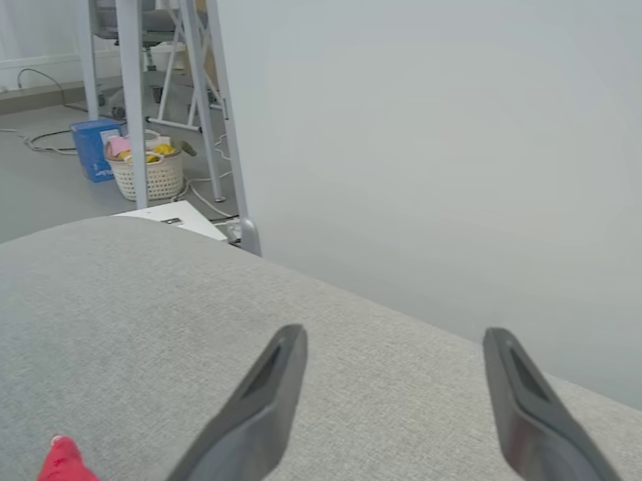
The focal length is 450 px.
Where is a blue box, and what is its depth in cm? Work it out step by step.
Pixel: (96, 132)
Edges: (94, 120), (107, 179)
Size in pixels = sqrt((107 - 94)**2 + (179 - 120)**2) = 60 px
Real size ~ 21.9 cm
Depth = focal length * real size / size in pixels = 450 * 21.9 / 60 = 164.2 cm
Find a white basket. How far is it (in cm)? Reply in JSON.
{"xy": [165, 173], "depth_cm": 149.9}
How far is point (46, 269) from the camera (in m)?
0.468
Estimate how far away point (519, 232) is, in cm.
52.9
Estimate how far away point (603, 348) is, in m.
0.530
